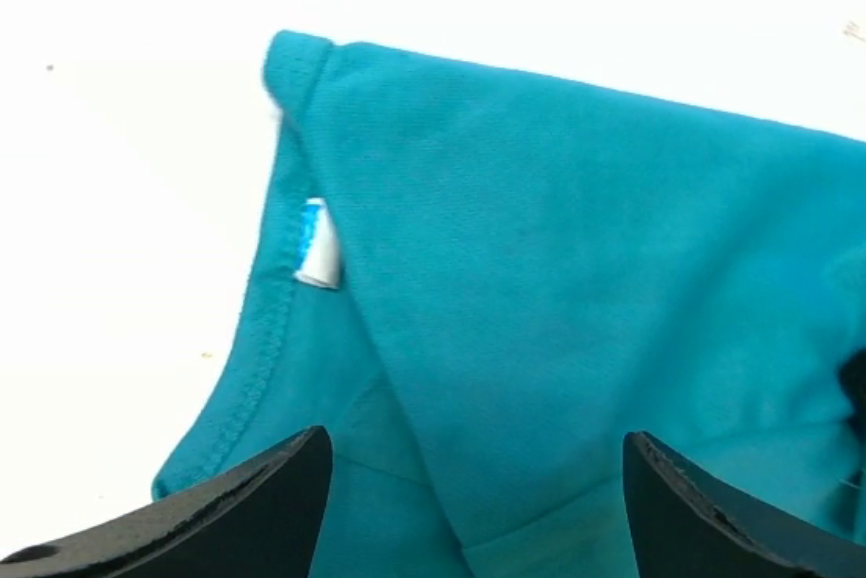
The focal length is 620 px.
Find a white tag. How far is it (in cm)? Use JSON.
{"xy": [319, 269], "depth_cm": 17.7}
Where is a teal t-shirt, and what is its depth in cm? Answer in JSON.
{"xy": [584, 264], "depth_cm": 17.9}
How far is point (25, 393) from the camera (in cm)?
16.5
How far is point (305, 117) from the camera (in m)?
0.172
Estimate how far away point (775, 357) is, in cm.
19.5
